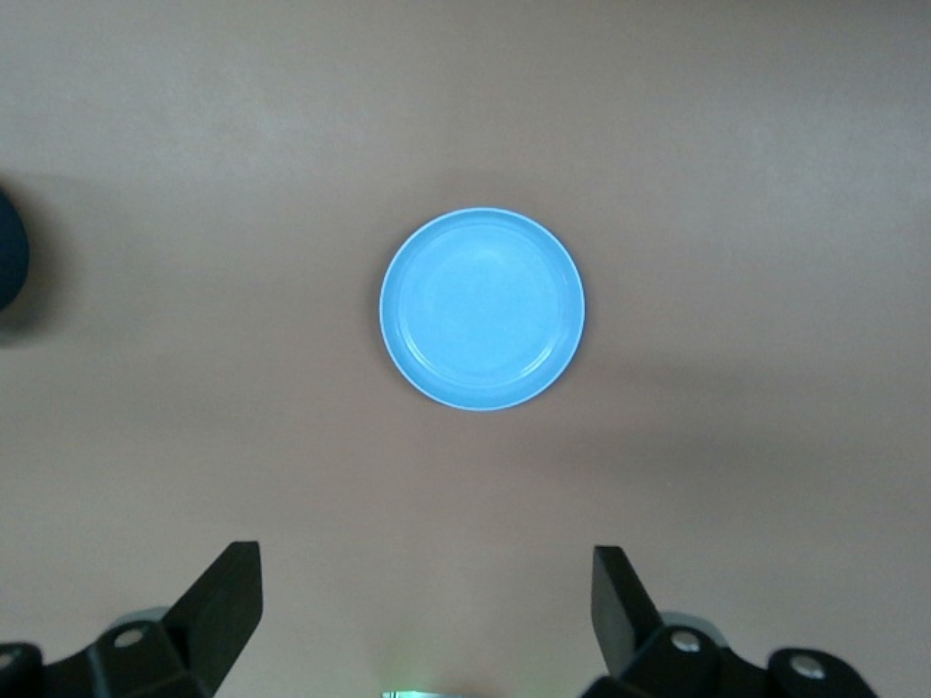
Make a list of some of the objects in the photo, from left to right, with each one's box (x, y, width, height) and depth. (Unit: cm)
1. dark blue round object: [0, 190, 29, 120]; 53.4 cm
2. blue plate: [380, 208, 205, 202]; 56.0 cm

